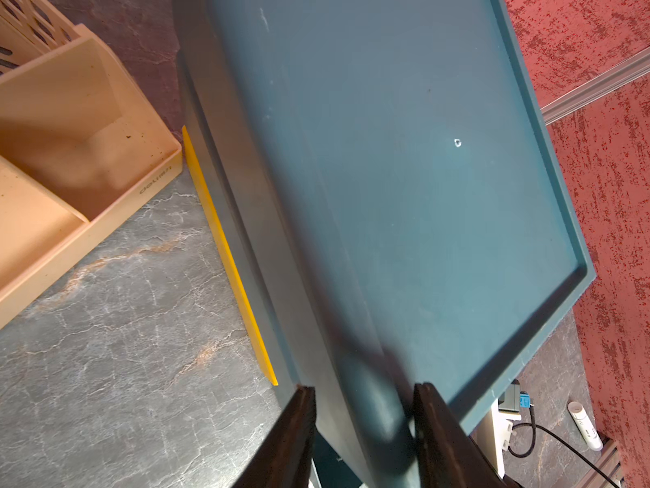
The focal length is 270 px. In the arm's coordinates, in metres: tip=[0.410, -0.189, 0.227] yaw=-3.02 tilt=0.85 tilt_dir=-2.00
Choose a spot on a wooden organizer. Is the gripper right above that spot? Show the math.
Wooden organizer: pixel (74, 237)
Spot straight below the gripper: (364, 397)
Gap right in the picture ≈ -0.129 m
Gap up in the picture ≈ 0.073 m
Picture right, in the arm's axes = (cos(yaw), sin(yaw)) = (cos(-3.02), sin(-3.02)) = (-0.993, -0.121)
Picture up, in the arm's axes = (-sin(yaw), cos(yaw)) = (0.121, -0.993)
Move = gap right · picture right + gap up · picture up = -0.129 · (-0.993, -0.121) + 0.073 · (0.121, -0.993) = (0.137, -0.057) m
Goal = tip + move = (0.410, -0.189) + (0.137, -0.057) = (0.547, -0.246) m
Distance to move = √(0.137² + (-0.057)²) = 0.148 m
Lined up (within 0.02 m)? 0.148 ≥ 0.02, so no
